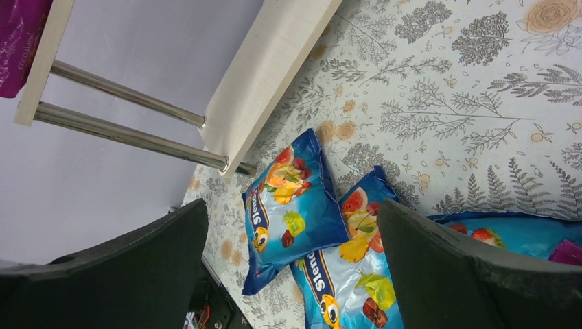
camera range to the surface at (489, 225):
249 mm.
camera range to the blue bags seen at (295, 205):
416 mm.
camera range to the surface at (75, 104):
612 mm.
